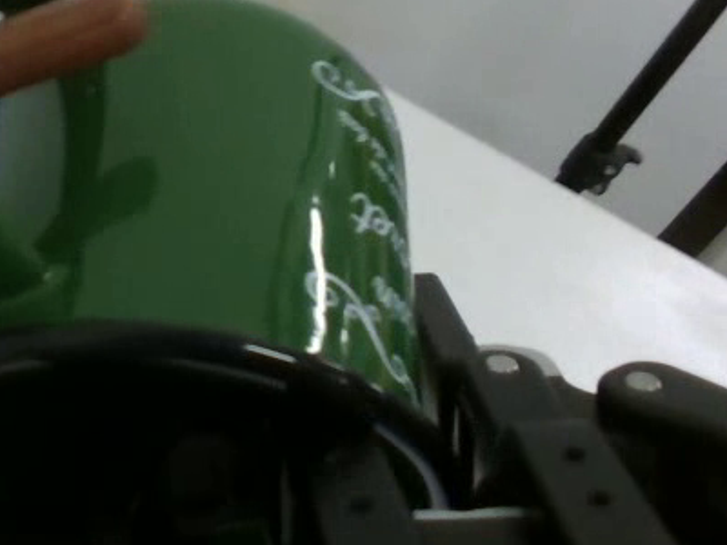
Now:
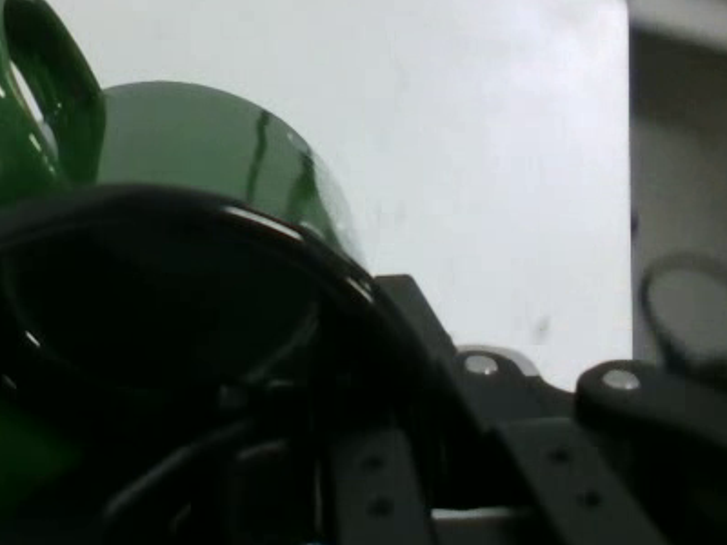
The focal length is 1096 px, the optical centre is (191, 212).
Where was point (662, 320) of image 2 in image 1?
out of view
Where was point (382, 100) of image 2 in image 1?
hidden
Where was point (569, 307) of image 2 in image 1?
out of view
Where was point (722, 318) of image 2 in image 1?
out of view
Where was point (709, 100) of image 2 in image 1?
out of view
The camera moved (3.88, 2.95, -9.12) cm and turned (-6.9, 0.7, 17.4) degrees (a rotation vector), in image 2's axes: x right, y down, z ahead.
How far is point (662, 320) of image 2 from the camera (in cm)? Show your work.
Same point in image 1: out of view, so can't triangulate
Depth ≈ 128.4 cm
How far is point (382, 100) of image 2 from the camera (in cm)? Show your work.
Same point in image 1: hidden, so can't triangulate
Depth ≈ 62.7 cm
